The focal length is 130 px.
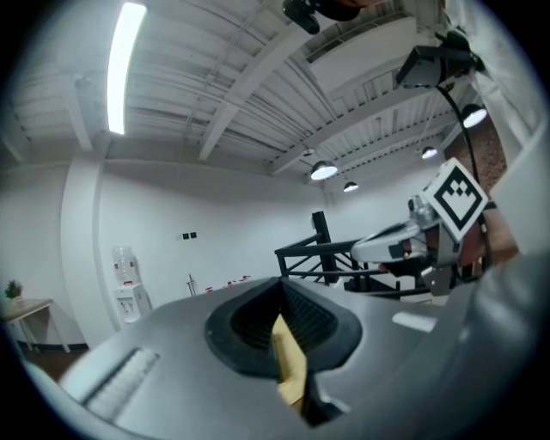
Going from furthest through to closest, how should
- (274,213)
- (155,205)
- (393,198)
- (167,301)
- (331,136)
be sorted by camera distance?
(393,198) → (274,213) → (331,136) → (155,205) → (167,301)

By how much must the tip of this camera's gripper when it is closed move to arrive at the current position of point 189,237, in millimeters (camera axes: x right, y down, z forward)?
(-1294, 238, 1593)

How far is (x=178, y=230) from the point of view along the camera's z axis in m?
1.609

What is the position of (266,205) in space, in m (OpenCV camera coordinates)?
(-0.214, -0.284, 2.963)

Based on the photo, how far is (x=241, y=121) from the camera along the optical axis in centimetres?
172.4

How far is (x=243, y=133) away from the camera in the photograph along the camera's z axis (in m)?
2.001

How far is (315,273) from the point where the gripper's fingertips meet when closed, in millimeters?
995

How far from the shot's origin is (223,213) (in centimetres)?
219.1

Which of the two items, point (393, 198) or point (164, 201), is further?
point (393, 198)

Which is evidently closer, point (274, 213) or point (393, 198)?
point (274, 213)

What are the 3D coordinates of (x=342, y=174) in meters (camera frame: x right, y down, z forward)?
(2.940, -1.959, 5.211)

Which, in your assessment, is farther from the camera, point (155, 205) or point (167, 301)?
point (155, 205)

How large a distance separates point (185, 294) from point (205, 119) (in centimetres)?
252.4

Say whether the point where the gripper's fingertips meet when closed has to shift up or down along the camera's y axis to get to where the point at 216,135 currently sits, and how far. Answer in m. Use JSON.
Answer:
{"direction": "up", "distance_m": 1.214}

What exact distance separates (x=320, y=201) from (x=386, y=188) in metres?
2.739

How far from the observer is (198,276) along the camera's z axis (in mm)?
1659

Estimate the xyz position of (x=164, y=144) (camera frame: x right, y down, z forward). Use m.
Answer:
(-1.797, -1.184, 1.531)

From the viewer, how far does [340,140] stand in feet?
9.048

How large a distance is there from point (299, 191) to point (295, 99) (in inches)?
112.11

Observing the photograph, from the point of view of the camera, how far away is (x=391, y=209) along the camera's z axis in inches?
157.31

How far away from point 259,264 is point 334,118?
3168 millimetres

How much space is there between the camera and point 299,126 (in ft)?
6.856

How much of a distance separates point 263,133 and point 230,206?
1.486 m

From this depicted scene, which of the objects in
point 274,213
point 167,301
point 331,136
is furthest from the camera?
point 274,213

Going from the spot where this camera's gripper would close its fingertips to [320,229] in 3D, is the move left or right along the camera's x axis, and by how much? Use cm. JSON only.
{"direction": "right", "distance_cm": 67.0}

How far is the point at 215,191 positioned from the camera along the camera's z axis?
2.145 m

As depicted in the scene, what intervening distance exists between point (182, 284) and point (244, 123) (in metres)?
2.610
